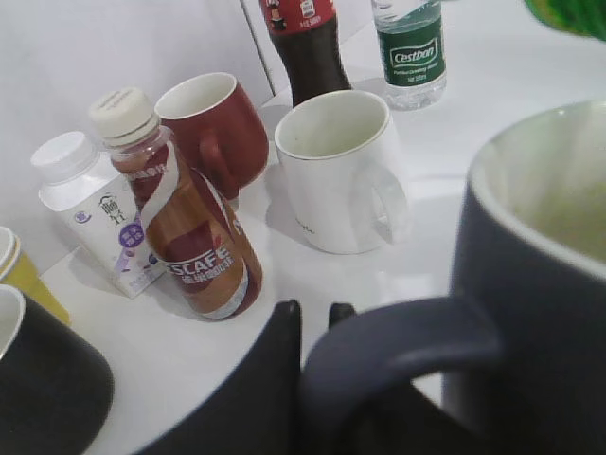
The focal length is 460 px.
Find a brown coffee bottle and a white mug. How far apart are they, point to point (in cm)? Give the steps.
Brown coffee bottle: at (185, 238), depth ≈ 27.7 cm
White mug: at (336, 171), depth ≈ 29.1 cm
Difference in the image plane ≈ 10.0 cm
Depth difference = 29.1 - 27.7 = 1.4 cm
Distance = sqrt(difference in the image plane^2 + depth difference^2) = sqrt(10.0^2 + 1.4^2) = 10.1 cm
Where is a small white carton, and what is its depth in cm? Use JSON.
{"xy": [86, 203], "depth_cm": 31.7}
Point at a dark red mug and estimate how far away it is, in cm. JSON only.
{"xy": [213, 128], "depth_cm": 39.5}
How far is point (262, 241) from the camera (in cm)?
37.4
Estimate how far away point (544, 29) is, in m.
0.504
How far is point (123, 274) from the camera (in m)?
0.351
